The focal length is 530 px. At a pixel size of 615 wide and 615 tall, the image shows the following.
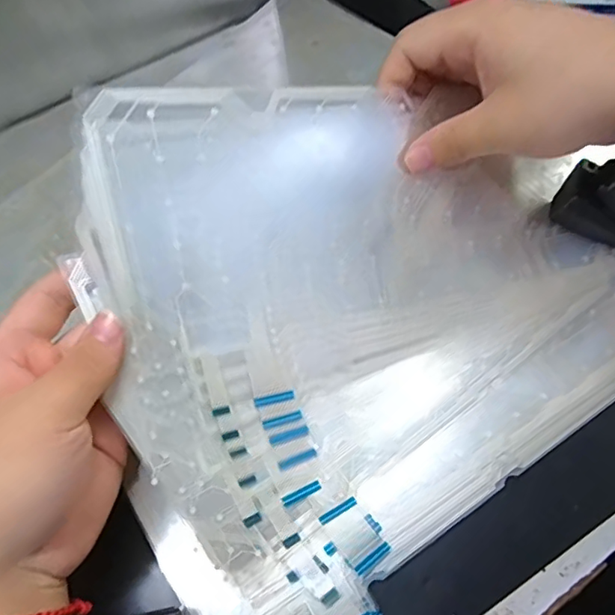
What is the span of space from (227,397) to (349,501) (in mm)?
80

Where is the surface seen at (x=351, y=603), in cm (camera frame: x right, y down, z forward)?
(2.1, 14.1, 23.5)

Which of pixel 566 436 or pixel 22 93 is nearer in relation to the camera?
pixel 566 436

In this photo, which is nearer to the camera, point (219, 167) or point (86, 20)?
point (219, 167)

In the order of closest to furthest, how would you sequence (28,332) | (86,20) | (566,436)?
(28,332) → (566,436) → (86,20)

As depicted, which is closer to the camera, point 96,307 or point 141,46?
point 96,307

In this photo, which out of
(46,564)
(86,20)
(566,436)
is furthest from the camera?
(86,20)

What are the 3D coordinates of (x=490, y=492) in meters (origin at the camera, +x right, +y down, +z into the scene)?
(0.095, 0.096, 0.259)

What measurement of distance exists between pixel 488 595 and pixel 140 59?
1.433ft

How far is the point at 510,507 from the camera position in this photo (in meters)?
0.257

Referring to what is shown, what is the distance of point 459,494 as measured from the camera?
258mm

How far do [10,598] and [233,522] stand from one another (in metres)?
0.092

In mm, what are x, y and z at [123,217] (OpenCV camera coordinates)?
(-82, -39, 255)

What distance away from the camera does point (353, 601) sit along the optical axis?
0.771 feet

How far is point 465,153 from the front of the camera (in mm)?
287

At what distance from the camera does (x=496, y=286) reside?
307 mm

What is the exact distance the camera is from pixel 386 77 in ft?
0.967

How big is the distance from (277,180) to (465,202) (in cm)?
11.5

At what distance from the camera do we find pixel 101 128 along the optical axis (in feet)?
0.821

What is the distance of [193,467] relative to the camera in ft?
0.825

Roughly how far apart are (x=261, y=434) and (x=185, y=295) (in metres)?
0.077

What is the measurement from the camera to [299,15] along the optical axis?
1.447 feet

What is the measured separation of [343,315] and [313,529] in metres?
0.111
